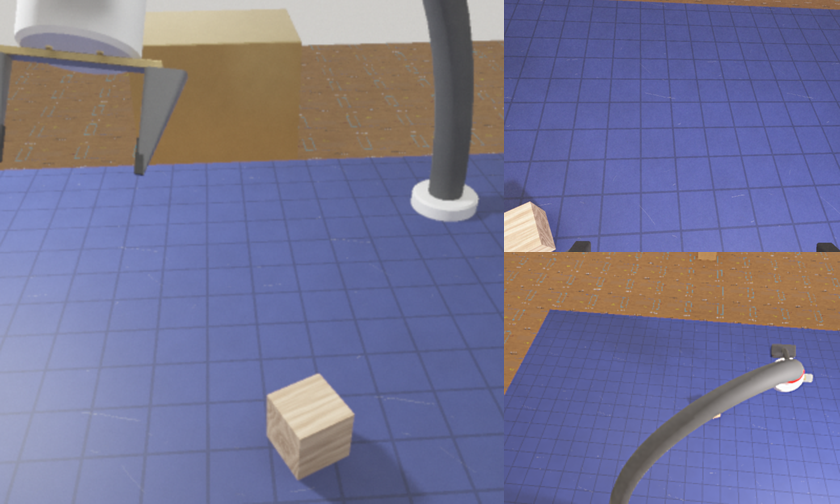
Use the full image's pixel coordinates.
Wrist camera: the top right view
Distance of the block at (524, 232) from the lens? 28.1 cm, roughly.
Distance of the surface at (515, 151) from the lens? 38.3 cm, roughly.
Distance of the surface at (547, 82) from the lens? 45.5 cm, roughly.
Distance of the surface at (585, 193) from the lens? 35.9 cm, roughly.
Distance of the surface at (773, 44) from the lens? 56.2 cm, roughly.
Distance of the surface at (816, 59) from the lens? 54.9 cm, roughly.
